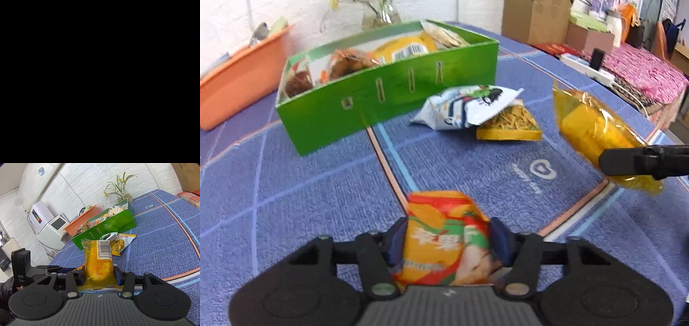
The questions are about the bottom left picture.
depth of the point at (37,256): 40.7 in
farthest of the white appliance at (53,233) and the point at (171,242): the white appliance at (53,233)
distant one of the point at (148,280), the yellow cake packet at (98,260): the yellow cake packet at (98,260)
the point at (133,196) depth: 25.4 in
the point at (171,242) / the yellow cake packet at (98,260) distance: 6.2 in
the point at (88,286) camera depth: 4.5 in
